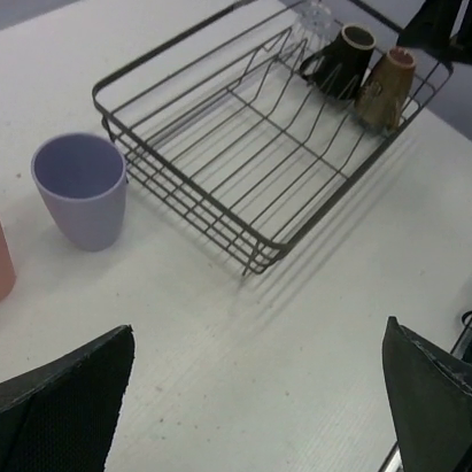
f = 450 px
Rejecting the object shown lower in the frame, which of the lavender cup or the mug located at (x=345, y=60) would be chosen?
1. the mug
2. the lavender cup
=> 1
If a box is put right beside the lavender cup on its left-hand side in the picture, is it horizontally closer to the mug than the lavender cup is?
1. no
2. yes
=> 1
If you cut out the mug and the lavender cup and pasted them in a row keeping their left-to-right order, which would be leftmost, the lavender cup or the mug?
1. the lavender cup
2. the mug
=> 1
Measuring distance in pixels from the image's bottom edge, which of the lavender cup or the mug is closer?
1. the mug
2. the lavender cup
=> 2
